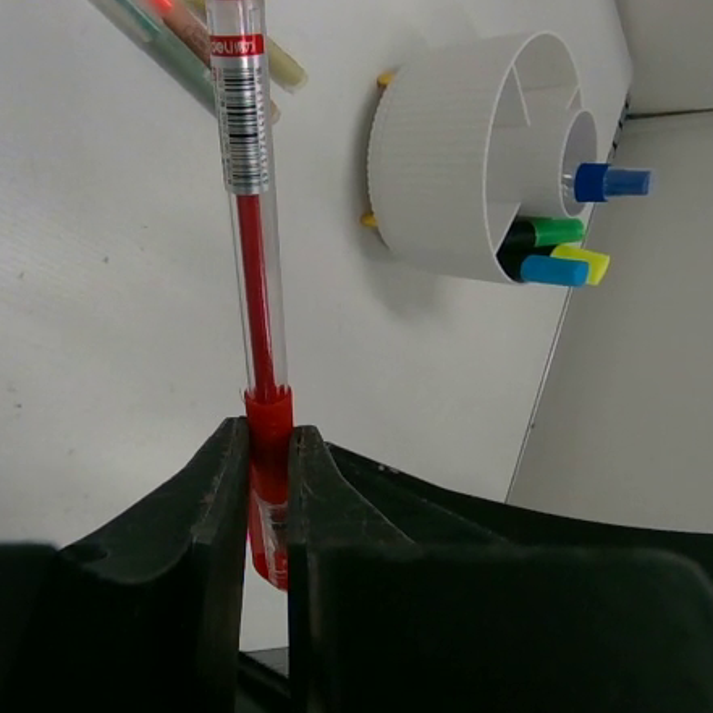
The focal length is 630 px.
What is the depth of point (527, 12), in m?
0.533
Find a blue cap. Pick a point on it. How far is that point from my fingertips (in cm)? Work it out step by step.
Where the fingertips would meet: at (267, 434), depth ≈ 14.9 cm
Blue cap: at (544, 270), depth ≈ 37.2 cm
Ahead = object depth - fingertip depth = 37.2 - 14.9 = 22.3 cm
Right of the fingertips ≈ 15.5 cm
Down from the fingertips ≈ -7.1 cm
Straight-line distance = √(ahead² + right² + down²) = √(22.3² + 15.5² + (-7.1)²) = 28.1 cm
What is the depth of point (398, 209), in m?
0.378
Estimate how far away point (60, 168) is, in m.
0.257
